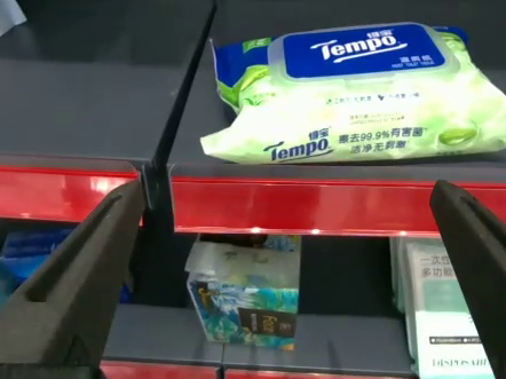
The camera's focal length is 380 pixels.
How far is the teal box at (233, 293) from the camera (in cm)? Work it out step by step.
Actual span ≈ 13.4 cm
Endpoints: (190, 293), (298, 293)
Span in the image = 298 - 190 = 108 px
Depth = focal length * actual span / span in the image = 380 * 13.4 / 108 = 47.1 cm
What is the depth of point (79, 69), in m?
0.339
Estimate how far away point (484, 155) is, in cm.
25.1
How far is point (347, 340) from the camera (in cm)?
58.3
